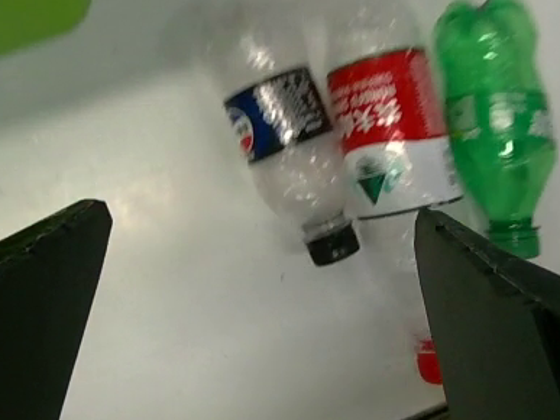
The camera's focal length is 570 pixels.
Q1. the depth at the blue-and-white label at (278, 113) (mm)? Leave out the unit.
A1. 314

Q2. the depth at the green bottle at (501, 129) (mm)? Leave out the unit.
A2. 326

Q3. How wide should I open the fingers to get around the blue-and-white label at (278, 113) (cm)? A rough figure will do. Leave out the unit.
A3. 5

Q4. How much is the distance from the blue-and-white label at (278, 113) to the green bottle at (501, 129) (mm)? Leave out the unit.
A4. 129

